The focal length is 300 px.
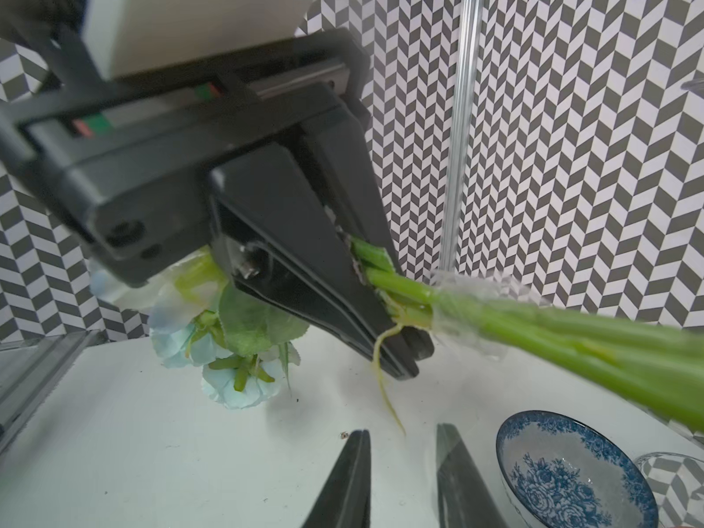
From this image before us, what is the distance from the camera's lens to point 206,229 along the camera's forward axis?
3.88 inches

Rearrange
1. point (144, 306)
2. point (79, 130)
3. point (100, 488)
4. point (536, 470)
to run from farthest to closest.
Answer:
point (100, 488), point (536, 470), point (144, 306), point (79, 130)

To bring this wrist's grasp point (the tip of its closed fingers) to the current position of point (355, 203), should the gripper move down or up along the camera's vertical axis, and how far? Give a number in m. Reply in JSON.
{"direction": "up", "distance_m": 0.071}

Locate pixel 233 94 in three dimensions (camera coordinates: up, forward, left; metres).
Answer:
(0.041, 0.082, 0.030)

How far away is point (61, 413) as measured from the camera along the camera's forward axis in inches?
14.88

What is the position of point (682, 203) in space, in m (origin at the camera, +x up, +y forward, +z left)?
(0.069, 0.312, -0.393)

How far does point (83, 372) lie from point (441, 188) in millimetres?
713

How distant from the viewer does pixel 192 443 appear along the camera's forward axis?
13.04 inches

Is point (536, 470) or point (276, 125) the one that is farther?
point (536, 470)

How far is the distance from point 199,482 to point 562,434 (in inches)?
13.94

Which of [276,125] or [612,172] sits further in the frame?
[612,172]

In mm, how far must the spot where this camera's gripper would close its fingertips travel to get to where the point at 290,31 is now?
124

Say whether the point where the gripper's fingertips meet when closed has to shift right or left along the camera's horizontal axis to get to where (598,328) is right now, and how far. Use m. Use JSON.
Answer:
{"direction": "right", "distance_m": 0.030}

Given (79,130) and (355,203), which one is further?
(355,203)

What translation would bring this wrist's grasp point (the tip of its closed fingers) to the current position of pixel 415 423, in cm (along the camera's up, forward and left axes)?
(-12.7, 25.4, -6.8)

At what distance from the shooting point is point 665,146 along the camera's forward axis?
0.323 metres

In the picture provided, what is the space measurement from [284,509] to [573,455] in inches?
10.69

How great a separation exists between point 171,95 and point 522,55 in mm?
621

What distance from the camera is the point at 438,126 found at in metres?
0.653

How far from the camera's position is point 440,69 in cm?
61.1

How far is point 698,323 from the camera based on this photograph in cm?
30.0

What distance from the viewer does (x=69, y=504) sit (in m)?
0.279

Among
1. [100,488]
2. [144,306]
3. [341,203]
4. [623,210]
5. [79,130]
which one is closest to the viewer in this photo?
[79,130]

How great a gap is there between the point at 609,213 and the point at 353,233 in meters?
0.470

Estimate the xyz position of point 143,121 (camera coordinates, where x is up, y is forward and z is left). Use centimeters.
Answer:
(2.9, 7.1, 4.5)

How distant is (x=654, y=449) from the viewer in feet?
0.990

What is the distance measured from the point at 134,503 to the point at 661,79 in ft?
2.284
